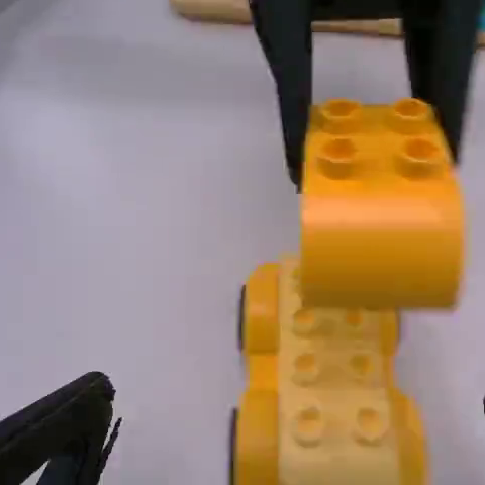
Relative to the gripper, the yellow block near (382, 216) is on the right.
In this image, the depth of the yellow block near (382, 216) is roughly eight centimetres.
